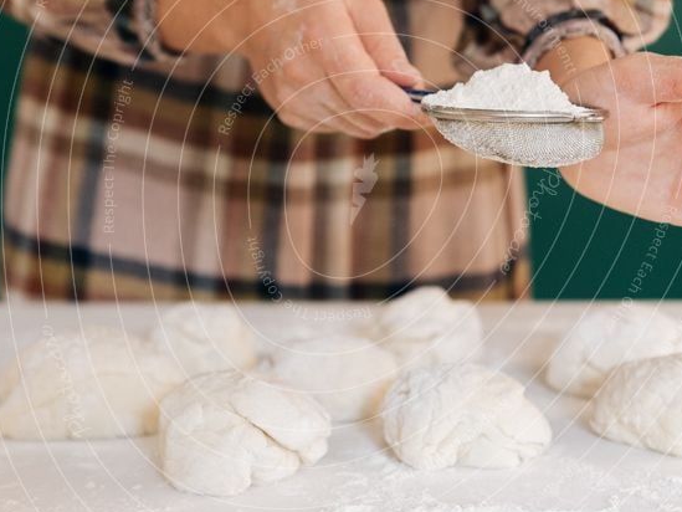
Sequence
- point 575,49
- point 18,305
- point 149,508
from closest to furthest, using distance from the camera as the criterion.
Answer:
point 149,508, point 575,49, point 18,305

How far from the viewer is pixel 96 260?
47.9 inches

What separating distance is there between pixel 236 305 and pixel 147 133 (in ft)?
0.71

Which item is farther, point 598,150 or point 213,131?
point 213,131

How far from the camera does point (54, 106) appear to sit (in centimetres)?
116

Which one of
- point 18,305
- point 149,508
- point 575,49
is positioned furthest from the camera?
point 18,305

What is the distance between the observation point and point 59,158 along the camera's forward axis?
3.86ft

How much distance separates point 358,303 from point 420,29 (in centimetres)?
30

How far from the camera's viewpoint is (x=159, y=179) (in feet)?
3.84

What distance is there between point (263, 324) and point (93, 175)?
300 millimetres

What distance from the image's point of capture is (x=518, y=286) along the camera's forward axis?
124cm

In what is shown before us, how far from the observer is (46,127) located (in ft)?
3.82

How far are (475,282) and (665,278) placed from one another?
0.22 m

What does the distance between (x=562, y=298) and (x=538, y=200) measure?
13 cm

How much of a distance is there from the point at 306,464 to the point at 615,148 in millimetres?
328

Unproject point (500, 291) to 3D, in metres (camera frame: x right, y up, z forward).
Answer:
(0.19, -0.04, 1.25)

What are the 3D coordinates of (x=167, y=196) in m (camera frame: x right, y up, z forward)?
(-0.19, 0.07, 1.18)

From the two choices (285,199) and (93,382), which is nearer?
(93,382)

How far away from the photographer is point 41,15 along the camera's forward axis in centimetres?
97

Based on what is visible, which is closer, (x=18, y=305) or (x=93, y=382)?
(x=93, y=382)

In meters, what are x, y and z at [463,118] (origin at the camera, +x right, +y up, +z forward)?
(0.08, 0.09, 0.72)

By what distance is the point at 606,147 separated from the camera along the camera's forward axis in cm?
78

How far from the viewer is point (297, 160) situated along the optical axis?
1169 millimetres
